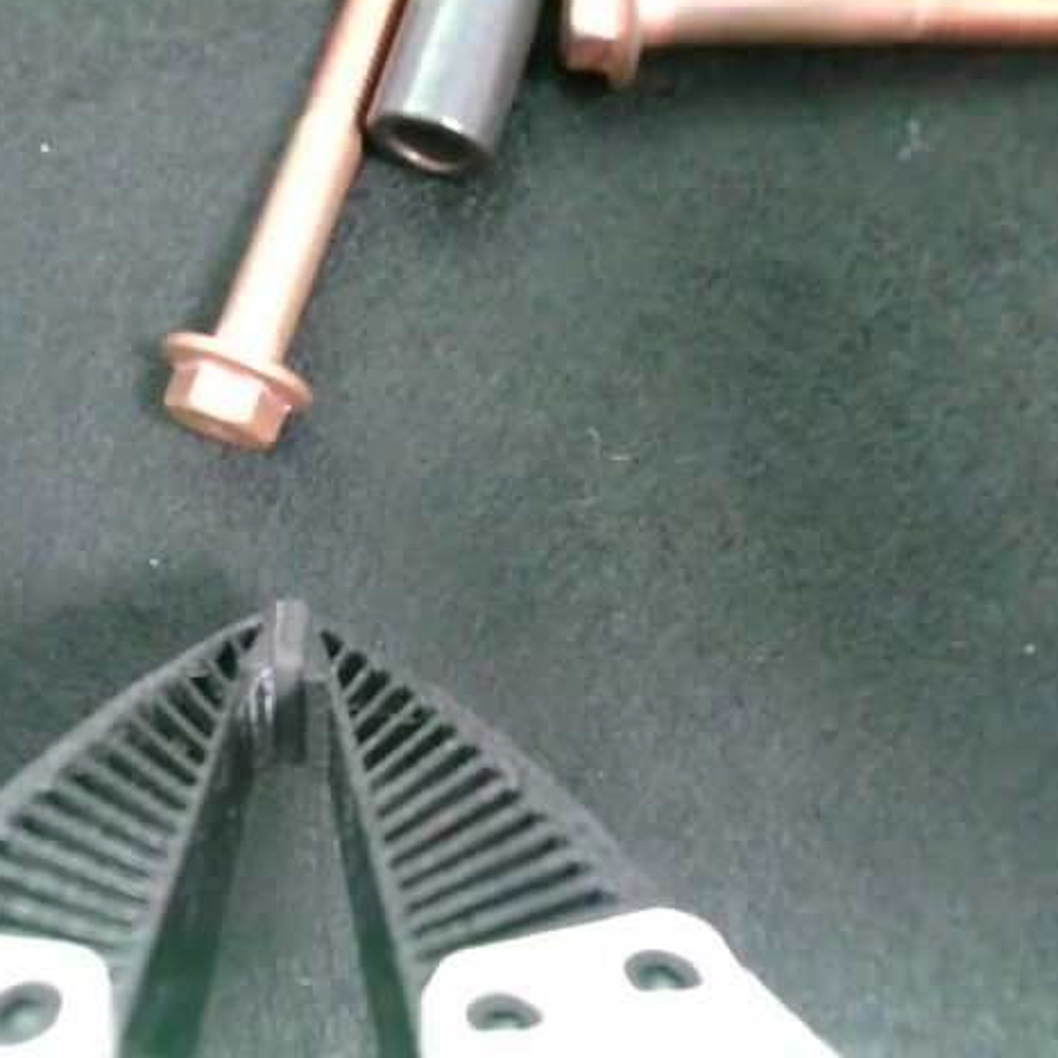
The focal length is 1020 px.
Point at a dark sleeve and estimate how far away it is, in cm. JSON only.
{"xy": [451, 66], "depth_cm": 13.2}
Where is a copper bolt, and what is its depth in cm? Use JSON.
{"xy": [288, 209], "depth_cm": 13.7}
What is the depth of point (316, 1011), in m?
0.133
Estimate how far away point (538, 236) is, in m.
0.142
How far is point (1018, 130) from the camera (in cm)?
13.5
